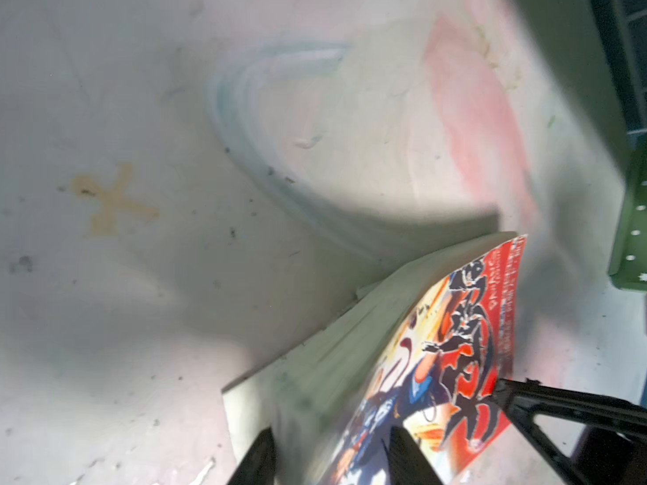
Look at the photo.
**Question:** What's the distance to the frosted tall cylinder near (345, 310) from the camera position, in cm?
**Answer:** Frosted tall cylinder not visible

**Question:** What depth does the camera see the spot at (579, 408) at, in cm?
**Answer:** 16.1 cm

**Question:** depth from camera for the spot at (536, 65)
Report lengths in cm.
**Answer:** 23.5 cm

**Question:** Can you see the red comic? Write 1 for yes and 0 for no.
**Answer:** 1

